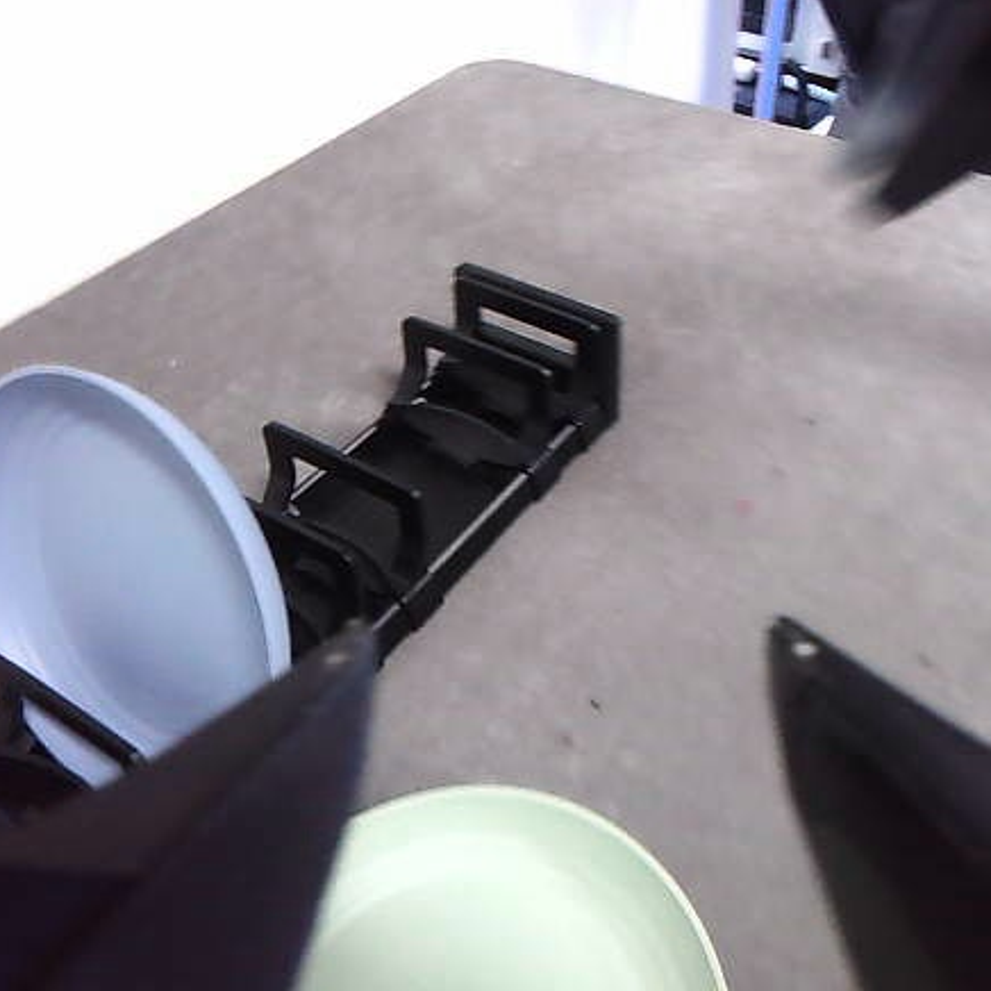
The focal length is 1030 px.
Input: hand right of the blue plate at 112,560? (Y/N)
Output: Y
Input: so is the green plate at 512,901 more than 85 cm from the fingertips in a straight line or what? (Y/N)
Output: N
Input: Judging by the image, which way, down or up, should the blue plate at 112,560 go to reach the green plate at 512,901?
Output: down
